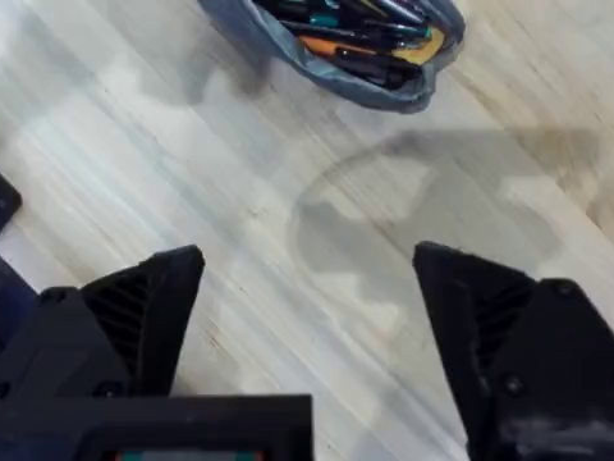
Prompt: Straight-line distance, the surface at [54, 164] to the bag at pixel [331, 45]? Use centimetres. Number only.
Response: 30.5

Prompt: Which has the larger distance to the camera, the surface at [253, 110] or the surface at [392, 96]?
Response: surface at [253, 110]

Prompt: So how far away from us is the bag at pixel [331, 45] in this picture? Use centimetres. Number only.
Response: 36.3

Prompt: camera to the surface at [54, 164] distance pls
Use centimetres. Number only.
Response: 47.0

Prompt: is the camera less than 100 cm away from the surface at [377, 163]
Response: yes

Prompt: what is distance of the surface at [321, 380] to the camera
Use centimetres. Number only.
Response: 46.9

Prompt: Tell me the distance from the viewpoint to the surface at [96, 73]. Use centimetres. Number only.
Response: 44.3

